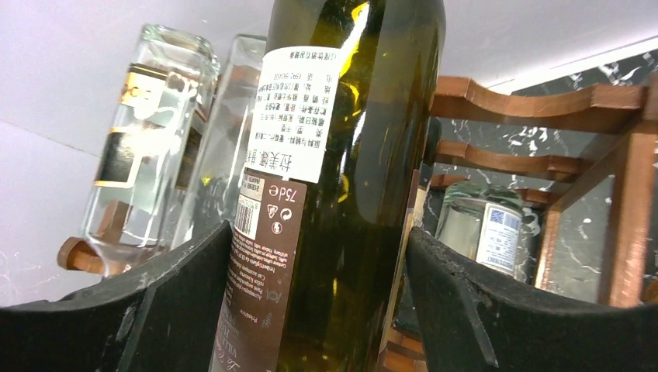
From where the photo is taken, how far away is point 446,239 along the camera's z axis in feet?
1.31

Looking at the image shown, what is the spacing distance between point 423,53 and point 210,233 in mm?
101

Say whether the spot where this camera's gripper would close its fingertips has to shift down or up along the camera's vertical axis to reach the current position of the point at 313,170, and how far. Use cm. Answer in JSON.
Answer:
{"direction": "up", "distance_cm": 2.4}

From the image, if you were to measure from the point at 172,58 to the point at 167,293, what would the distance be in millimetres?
264

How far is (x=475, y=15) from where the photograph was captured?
37.9 centimetres

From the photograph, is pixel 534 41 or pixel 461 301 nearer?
pixel 461 301

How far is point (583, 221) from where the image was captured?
0.40 meters

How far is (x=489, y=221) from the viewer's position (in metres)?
0.35

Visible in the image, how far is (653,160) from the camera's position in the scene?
18.8 cm

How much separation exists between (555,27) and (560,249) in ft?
0.89

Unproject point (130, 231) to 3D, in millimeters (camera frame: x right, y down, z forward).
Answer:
(-157, 34, 273)

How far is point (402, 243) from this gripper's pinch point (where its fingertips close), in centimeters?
3.9

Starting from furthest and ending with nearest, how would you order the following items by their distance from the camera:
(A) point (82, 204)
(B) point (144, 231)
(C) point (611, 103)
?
(A) point (82, 204) > (B) point (144, 231) > (C) point (611, 103)

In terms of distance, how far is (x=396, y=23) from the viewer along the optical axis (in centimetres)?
11.0

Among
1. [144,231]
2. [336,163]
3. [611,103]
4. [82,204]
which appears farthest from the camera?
[82,204]

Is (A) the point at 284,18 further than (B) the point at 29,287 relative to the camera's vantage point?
No

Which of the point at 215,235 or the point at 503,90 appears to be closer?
the point at 215,235

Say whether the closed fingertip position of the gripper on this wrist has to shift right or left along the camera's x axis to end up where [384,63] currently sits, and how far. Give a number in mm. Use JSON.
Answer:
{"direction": "right", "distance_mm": 22}

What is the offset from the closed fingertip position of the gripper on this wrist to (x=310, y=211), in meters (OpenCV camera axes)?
(-0.002, -0.010, -0.042)

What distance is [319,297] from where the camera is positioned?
0.11 metres

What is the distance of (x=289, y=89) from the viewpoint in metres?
0.11

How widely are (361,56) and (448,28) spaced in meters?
0.35

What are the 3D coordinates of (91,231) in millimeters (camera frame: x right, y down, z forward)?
(-187, 34, 268)

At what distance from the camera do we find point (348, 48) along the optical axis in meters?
0.11

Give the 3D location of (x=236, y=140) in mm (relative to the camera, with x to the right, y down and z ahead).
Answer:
(-64, -36, 248)

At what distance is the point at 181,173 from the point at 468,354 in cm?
26.9

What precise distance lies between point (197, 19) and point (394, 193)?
1.061ft
